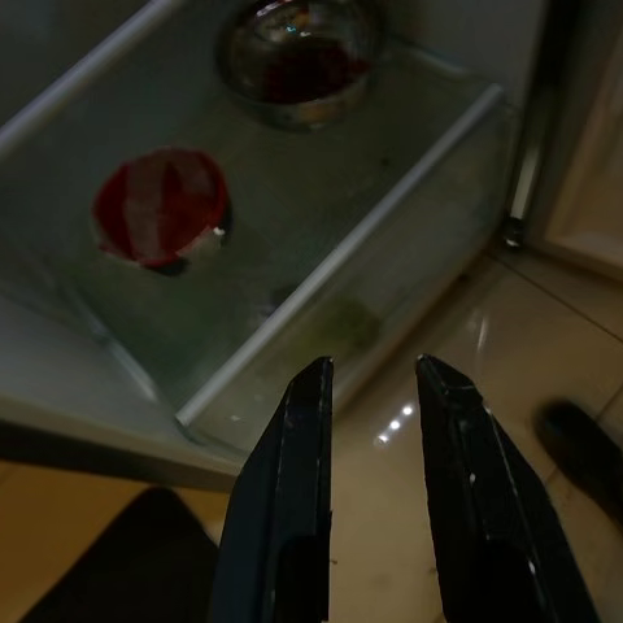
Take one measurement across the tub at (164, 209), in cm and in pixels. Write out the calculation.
True size: about 12.0 cm
Edges: (95, 225), (229, 196)
Size in pixels = sqrt((229 - 95)^2 + (225 - 196)^2) = 137 px
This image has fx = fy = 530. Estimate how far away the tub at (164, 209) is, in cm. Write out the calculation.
Depth = focal length * true size / size in pixels = 530 * 12.0 / 137 = 46.4 cm
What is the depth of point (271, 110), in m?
0.524
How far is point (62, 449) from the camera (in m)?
0.280
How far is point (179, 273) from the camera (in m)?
0.502
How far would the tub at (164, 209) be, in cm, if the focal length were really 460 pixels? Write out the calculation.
Depth = focal length * true size / size in pixels = 460 * 12.0 / 137 = 40.3 cm
